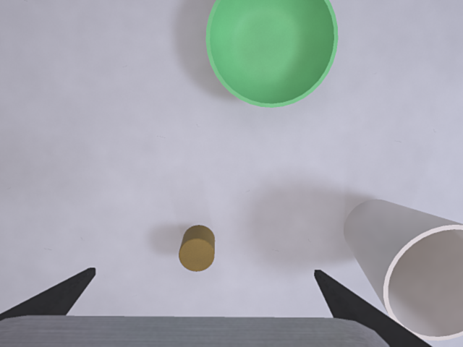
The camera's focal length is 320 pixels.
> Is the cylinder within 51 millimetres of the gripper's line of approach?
Yep
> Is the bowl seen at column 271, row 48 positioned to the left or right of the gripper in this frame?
Right
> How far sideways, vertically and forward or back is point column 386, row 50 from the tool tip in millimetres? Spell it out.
Right by one hundred forty-five millimetres, then up by one hundred twenty-seven millimetres, then forward by one hundred forty-six millimetres
